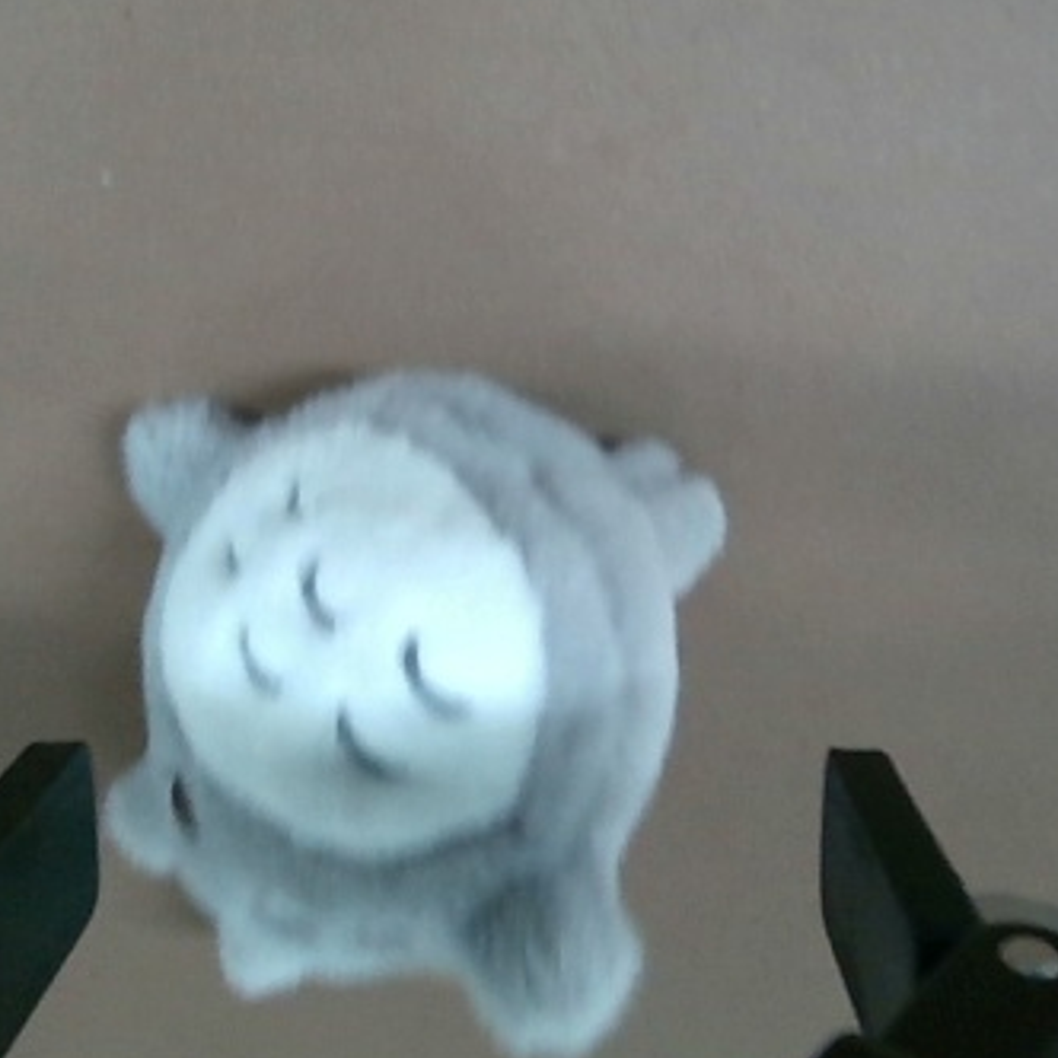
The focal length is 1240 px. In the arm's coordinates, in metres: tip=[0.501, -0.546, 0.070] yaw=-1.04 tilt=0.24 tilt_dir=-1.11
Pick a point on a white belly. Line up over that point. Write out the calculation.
White belly: at (403, 673)
Going straight down, the gripper lands at: (454, 807)
Error right in the image ≈ -0.006 m
Error up in the image ≈ 0.020 m
Image right, in the arm's axes = (cos(yaw), sin(yaw)) = (cos(-1.04), sin(-1.04)) = (0.506, -0.862)
Image up, in the arm's axes = (-sin(yaw), cos(yaw)) = (0.862, 0.506)
Move = error right * image right + error up * image up = -0.006 * (0.506, -0.862) + 0.020 * (0.862, 0.506) = (0.014, 0.015) m
New position = tip + move = (0.501, -0.546) + (0.014, 0.015) = (0.515, -0.531) m
Distance to move = sqrt(0.014^2 + 0.015^2) = 0.021 m
Lined up already (within 0.02 m)? 0.021 >= 0.02, so no
